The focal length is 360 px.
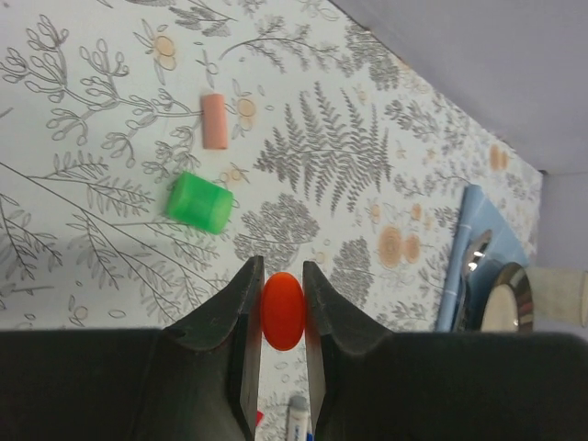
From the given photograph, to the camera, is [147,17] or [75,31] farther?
[147,17]

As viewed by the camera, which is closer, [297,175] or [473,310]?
[297,175]

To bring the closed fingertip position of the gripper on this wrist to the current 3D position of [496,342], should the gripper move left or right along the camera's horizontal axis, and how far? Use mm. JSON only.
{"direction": "right", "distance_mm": 21}

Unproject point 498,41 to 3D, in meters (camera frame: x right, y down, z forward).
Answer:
(0.187, -0.161, 0.315)

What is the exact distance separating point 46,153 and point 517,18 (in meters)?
0.343

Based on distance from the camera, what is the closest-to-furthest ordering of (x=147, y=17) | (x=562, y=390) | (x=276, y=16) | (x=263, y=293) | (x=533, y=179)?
(x=562, y=390) < (x=263, y=293) < (x=147, y=17) < (x=276, y=16) < (x=533, y=179)

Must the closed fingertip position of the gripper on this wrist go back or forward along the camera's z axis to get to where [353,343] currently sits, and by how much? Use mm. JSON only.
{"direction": "back", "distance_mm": 111}

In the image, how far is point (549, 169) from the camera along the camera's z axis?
684mm

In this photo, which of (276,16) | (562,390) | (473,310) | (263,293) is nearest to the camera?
(562,390)

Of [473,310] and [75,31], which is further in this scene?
[473,310]

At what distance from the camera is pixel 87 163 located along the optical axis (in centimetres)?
16.8

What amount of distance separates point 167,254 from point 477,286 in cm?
41.9

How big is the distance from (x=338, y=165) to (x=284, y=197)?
0.063 meters

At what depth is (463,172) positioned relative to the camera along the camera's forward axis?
1.462 feet

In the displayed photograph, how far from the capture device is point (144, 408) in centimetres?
3.0

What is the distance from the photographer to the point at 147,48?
0.607 feet

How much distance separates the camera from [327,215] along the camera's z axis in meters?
0.281

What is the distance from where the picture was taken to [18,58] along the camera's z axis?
15.0 centimetres

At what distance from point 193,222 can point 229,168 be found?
4.5 centimetres

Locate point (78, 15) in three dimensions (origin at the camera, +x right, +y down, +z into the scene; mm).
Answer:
(-96, -96, 164)

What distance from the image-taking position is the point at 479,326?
1.437 feet

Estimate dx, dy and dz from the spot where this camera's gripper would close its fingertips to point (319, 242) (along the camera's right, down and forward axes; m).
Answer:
(0.026, -0.004, 0.126)

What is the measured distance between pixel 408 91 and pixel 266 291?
12.06 inches

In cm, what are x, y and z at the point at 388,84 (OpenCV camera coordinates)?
(9.3, -12.9, 33.1)

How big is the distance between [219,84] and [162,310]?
0.134 meters

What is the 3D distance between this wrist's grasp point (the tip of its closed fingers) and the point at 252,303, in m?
0.053

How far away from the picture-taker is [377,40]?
0.318m
